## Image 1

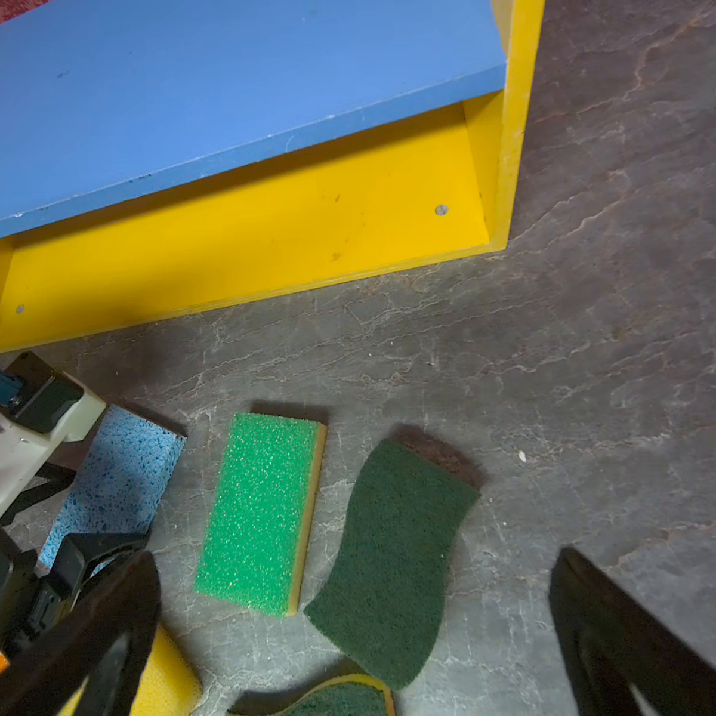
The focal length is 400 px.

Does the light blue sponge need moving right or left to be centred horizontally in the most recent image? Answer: right
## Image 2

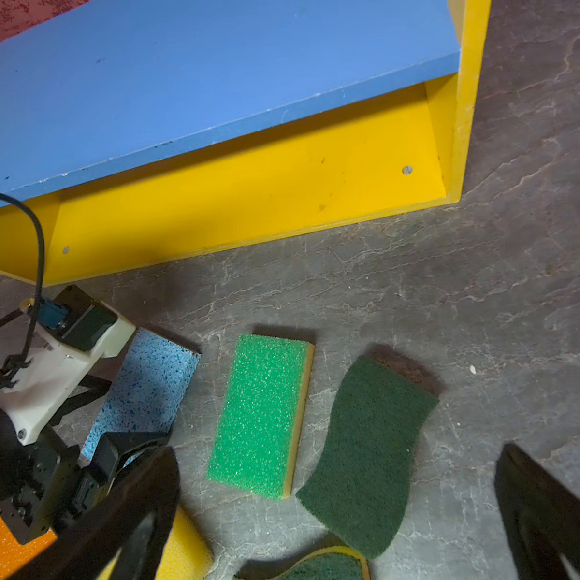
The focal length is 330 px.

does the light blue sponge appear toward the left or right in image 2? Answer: left
